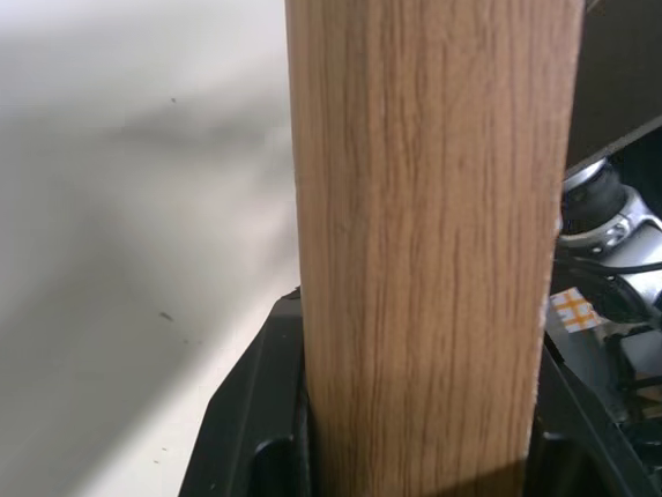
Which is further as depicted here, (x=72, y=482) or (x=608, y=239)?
(x=608, y=239)

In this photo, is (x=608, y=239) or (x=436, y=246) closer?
(x=436, y=246)

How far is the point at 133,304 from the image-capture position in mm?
206

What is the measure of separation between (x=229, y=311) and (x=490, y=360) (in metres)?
0.199

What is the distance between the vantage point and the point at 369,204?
56 mm

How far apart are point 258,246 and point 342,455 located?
0.218 m

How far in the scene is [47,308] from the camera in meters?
0.180

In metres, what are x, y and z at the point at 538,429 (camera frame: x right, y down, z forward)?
(0.028, 0.024, 0.060)

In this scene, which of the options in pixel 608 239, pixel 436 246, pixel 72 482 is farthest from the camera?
pixel 608 239

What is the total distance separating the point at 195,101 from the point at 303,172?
0.806ft

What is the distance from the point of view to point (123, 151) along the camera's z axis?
232mm

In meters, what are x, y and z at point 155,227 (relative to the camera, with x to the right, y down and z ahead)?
(-0.087, -0.011, 0.229)

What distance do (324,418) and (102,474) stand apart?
0.151m

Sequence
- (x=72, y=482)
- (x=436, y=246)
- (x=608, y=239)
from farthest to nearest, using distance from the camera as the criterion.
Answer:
(x=608, y=239) > (x=72, y=482) > (x=436, y=246)

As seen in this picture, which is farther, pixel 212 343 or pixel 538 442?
pixel 212 343

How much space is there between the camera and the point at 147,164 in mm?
240

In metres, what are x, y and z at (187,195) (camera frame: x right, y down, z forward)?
(-0.078, -0.028, 0.250)

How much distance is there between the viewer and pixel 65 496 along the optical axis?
160 mm

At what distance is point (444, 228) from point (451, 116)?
0.045 feet

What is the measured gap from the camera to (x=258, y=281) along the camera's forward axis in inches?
10.33

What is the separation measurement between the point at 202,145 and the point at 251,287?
8.9 cm

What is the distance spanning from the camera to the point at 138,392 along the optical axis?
0.630ft

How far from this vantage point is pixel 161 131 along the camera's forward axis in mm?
254
